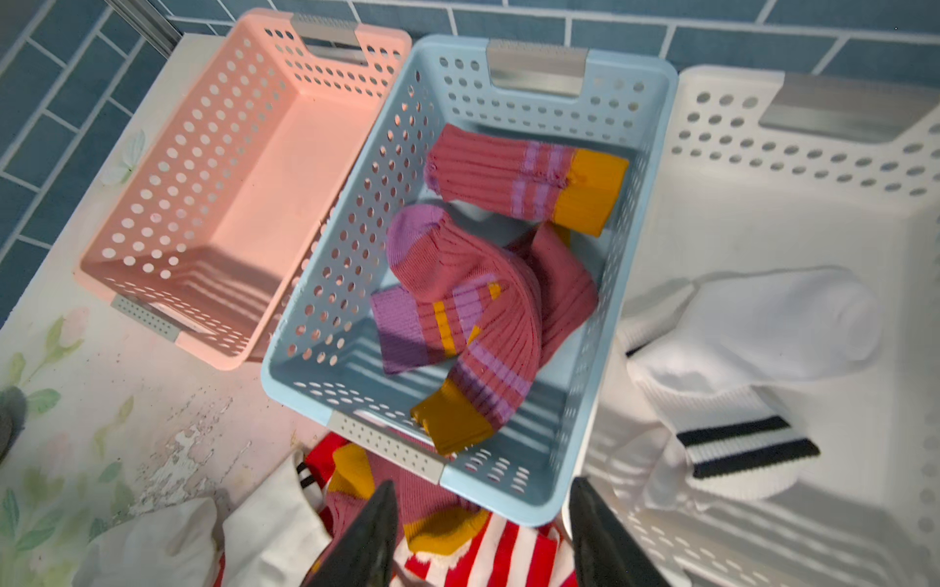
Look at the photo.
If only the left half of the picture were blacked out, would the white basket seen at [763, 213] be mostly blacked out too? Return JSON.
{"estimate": "no"}
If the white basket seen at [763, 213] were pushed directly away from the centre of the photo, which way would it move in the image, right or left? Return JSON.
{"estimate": "right"}
